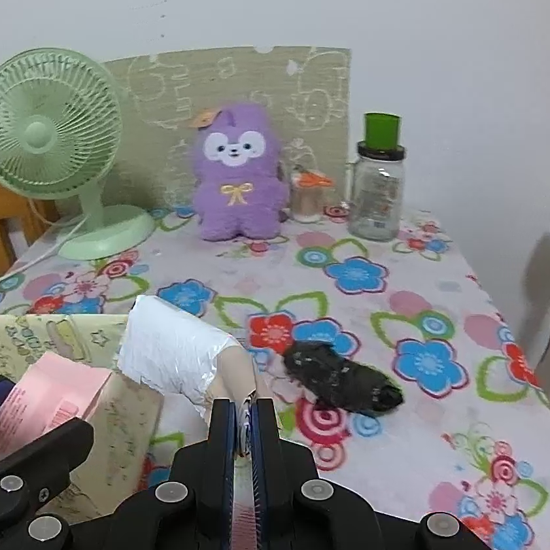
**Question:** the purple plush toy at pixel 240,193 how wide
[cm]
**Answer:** 12.5 centimetres

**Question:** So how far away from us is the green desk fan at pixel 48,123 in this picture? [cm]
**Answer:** 42.0 centimetres

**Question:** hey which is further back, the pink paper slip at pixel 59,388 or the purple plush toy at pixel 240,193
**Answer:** The purple plush toy

